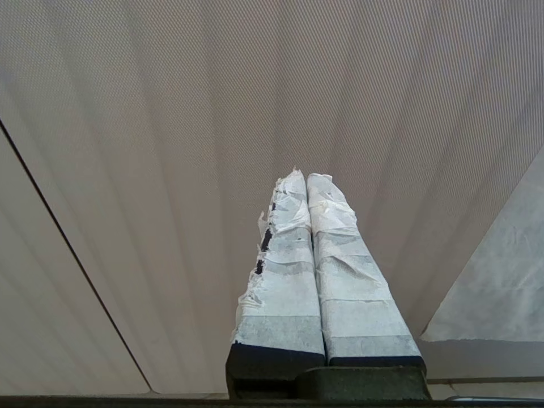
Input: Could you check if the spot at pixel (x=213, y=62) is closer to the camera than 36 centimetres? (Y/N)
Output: Y
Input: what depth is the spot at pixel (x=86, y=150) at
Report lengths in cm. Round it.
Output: 27 centimetres
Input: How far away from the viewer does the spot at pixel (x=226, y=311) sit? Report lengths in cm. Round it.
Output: 44 centimetres
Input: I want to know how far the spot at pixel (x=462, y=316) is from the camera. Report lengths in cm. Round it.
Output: 48 centimetres
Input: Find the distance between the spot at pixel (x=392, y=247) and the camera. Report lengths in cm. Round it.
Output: 36 centimetres
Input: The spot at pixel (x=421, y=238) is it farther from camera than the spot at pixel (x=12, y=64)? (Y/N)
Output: Y
